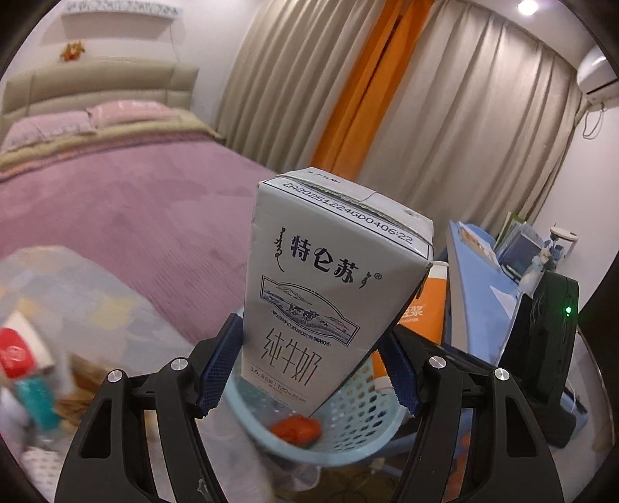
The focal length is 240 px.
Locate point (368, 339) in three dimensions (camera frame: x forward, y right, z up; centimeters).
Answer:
(7.8, 2.0, -2.9)

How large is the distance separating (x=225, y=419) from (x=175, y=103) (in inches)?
92.50

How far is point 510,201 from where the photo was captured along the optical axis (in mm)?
1153

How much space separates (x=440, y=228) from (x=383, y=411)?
155.0 centimetres

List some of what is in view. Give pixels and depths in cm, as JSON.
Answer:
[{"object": "bed", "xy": [128, 201], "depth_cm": 63.8}]

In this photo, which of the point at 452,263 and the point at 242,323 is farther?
the point at 452,263

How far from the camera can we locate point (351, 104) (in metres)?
1.482

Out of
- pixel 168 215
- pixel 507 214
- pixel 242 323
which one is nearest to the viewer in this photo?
pixel 242 323

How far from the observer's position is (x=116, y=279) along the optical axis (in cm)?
22.5

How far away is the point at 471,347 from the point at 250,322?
47.2 centimetres

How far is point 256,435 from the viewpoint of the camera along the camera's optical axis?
0.175m

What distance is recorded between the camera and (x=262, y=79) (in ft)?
5.696

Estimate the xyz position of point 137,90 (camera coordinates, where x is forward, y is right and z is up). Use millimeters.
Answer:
(1177, -1395, 1345)

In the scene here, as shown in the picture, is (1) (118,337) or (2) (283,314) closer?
(2) (283,314)

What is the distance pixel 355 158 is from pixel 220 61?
1804mm

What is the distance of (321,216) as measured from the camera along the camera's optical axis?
0.066 metres

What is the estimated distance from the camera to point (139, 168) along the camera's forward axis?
850 millimetres

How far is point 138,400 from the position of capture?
0.056m
